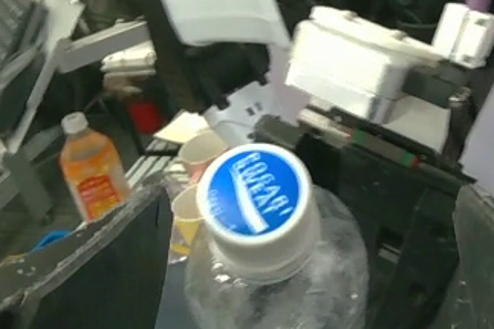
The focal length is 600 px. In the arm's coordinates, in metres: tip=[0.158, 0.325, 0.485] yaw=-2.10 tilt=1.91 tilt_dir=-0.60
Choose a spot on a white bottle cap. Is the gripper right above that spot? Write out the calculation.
White bottle cap: pixel (259, 211)
Where the gripper would land: (312, 211)
Offset right in the image ≈ -0.014 m
Offset up in the image ≈ 0.000 m
Image right, in the arm's axes = (cos(yaw), sin(yaw)) = (cos(-2.10), sin(-2.10)) = (-0.505, -0.863)
Image up, in the arm's axes = (-sin(yaw), cos(yaw)) = (0.863, -0.505)
Move = offset right × image right + offset up × image up = -0.014 × (-0.505, -0.863) + 0.000 × (0.863, -0.505) = (0.007, 0.012) m
Goal = tip + move = (0.158, 0.325) + (0.007, 0.012) = (0.165, 0.337) m
Distance to move = √(0.007² + 0.012²) = 0.014 m
Lined up (within 0.02 m)? 0.014 < 0.02, so yes
